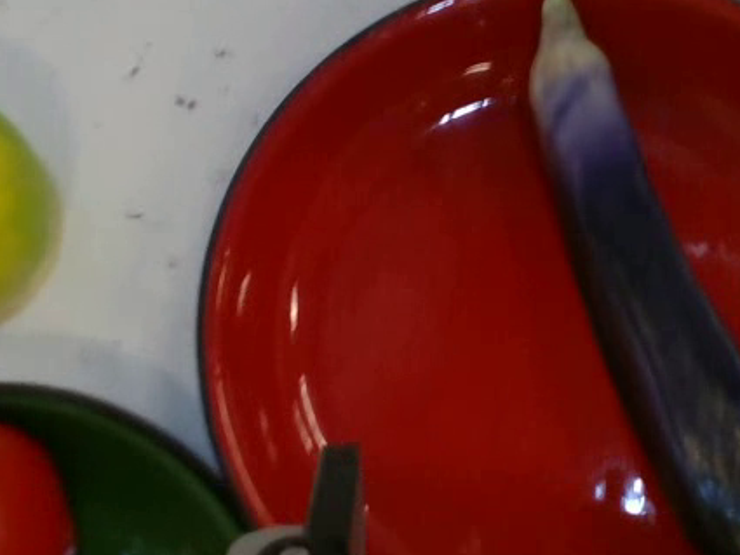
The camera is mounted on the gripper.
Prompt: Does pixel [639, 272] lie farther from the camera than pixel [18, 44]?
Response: Nope

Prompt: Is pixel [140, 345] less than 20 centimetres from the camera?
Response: Nope

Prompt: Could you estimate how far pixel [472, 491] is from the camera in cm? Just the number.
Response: 36.1

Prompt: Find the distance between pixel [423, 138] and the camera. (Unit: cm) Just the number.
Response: 39.4

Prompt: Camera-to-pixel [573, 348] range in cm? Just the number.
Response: 36.9

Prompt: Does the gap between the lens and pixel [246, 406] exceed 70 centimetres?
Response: Nope

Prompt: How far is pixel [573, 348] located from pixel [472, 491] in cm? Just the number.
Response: 6.1

